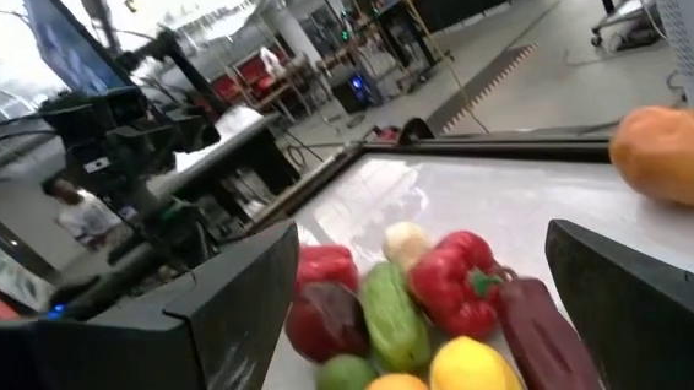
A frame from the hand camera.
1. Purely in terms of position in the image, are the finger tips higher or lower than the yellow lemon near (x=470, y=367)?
higher
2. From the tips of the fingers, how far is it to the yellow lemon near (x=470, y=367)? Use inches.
5.9 inches
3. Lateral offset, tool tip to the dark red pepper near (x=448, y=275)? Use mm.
right 35 millimetres
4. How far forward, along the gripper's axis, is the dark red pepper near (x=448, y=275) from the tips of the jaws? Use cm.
14.7 centimetres
